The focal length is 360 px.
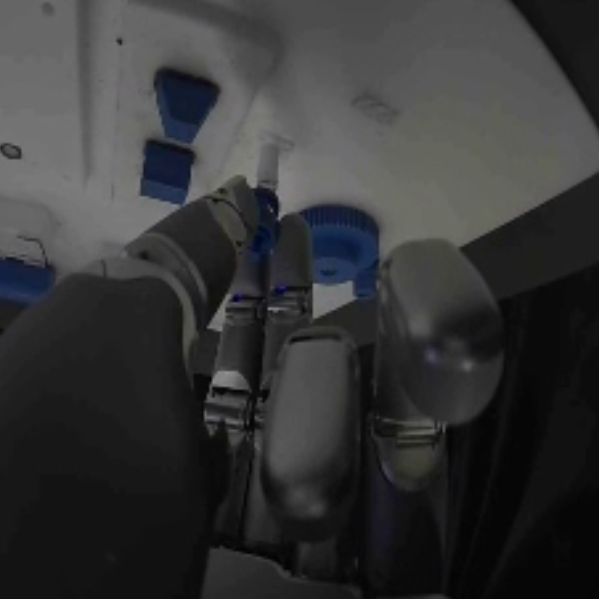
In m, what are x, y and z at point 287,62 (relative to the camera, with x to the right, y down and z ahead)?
(-0.001, -0.070, 0.128)

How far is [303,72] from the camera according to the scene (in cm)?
13.3

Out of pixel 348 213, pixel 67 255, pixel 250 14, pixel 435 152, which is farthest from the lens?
pixel 67 255

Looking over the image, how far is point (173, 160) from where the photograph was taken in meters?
0.151

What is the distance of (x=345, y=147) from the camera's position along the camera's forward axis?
16.9cm

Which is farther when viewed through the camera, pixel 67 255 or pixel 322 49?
pixel 67 255

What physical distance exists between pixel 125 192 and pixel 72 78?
7.3 cm

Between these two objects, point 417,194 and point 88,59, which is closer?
point 88,59

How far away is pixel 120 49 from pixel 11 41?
0.041 m

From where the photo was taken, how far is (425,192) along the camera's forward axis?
0.194 m

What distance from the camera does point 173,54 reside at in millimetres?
111

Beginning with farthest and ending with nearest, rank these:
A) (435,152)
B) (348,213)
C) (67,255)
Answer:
(67,255), (348,213), (435,152)

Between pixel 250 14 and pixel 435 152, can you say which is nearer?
pixel 250 14

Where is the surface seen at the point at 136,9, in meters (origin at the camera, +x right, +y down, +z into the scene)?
(-0.045, -0.075, 0.093)

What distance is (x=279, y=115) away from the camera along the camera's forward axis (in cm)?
15.2

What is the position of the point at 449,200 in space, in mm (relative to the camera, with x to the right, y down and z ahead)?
(85, -44, 200)

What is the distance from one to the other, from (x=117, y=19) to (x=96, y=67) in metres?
0.023

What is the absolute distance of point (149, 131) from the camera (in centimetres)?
14.3

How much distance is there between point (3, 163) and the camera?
5.65 inches

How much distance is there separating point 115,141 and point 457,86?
0.480 feet

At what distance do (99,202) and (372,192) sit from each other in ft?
0.537

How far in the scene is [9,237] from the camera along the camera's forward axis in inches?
7.56

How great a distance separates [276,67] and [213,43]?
2.8 cm
